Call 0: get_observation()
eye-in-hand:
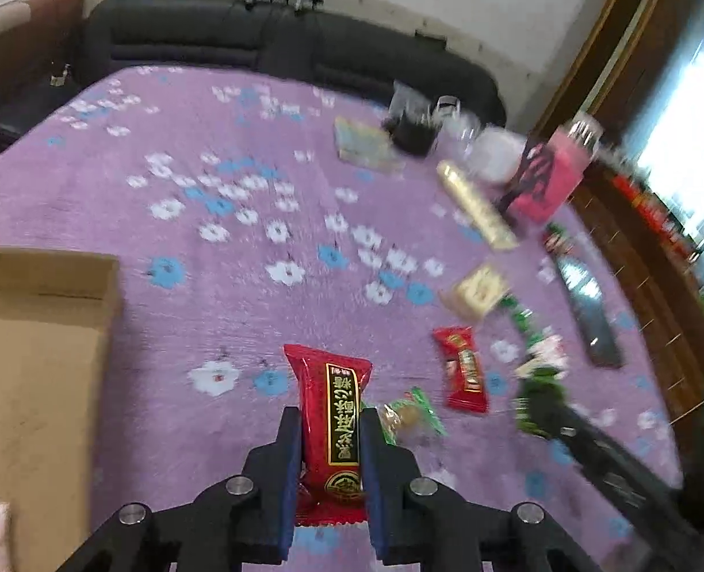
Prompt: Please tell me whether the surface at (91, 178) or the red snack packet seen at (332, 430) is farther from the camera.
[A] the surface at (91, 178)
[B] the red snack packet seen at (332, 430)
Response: A

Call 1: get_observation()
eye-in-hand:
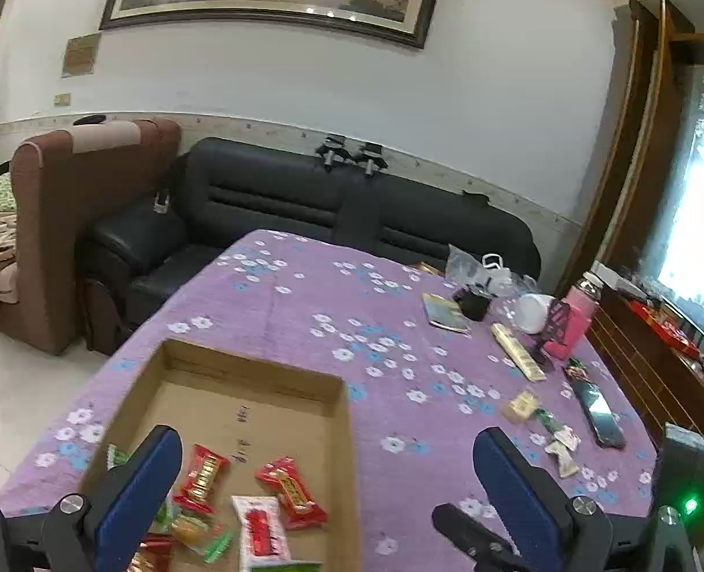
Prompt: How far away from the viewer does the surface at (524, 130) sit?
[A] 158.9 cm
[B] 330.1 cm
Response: A

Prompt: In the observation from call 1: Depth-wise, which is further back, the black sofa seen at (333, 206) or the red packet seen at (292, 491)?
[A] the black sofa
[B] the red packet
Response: A

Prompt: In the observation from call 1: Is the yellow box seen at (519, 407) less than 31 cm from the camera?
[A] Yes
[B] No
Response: B

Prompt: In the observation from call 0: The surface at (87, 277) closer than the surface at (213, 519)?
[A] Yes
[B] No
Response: B

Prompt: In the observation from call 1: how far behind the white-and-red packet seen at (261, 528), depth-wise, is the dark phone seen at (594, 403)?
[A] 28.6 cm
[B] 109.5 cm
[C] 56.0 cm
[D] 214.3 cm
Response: A

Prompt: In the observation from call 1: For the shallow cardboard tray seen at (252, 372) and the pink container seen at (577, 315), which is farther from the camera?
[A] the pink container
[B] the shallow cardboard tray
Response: A

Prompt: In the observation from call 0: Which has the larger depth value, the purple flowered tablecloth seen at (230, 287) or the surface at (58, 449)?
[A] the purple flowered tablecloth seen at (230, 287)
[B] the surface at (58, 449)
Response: A

